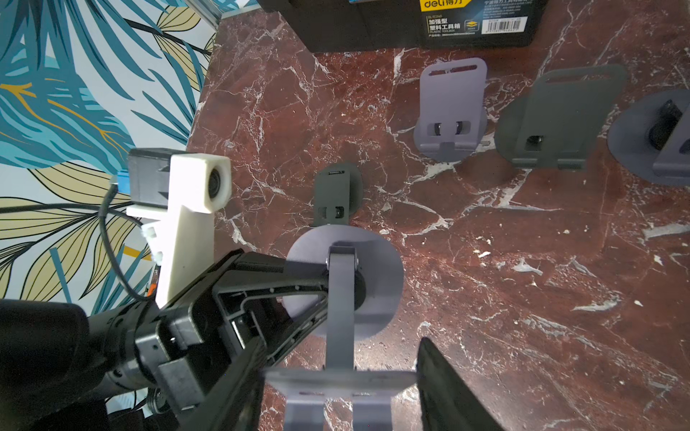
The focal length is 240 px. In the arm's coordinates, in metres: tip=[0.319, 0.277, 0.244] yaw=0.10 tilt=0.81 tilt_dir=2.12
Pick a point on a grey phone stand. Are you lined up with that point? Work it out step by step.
Grey phone stand: pixel (451, 123)
Where the gripper would land, going straight down: (390, 319)
Offset right in the image ≈ 0.055 m
Offset up in the image ≈ 0.176 m
Image right, in the arm's axes = (cos(yaw), sin(yaw)) = (cos(0.10), sin(0.10)) = (0.995, 0.100)
Image up, in the arm's axes = (-sin(yaw), cos(yaw)) = (-0.100, 0.995)
Move = offset right · image right + offset up · image up = 0.055 · (0.995, 0.100) + 0.176 · (-0.100, 0.995) = (0.037, 0.181) m
Goal = tip + move = (0.319, 0.277) + (0.037, 0.181) = (0.356, 0.458) m
Length of the move = √(0.037² + 0.181²) = 0.185 m
Lined up (within 0.02 m)? 0.185 ≥ 0.02, so no
